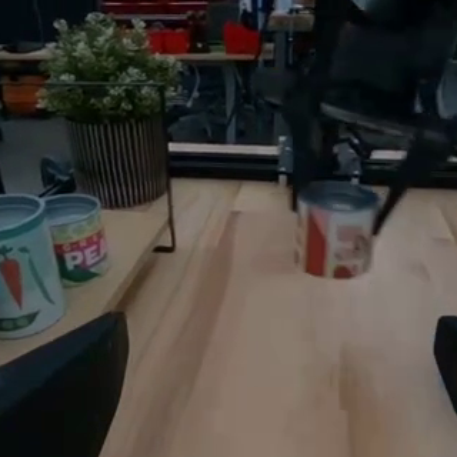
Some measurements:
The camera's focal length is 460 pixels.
### What does the red-and-white tomato can at 334,233 measure lengthwise?
3.1 inches

### need width of the red-and-white tomato can at 334,233
2.2 inches

### Say the depth of the red-and-white tomato can at 334,233.
14.2 inches

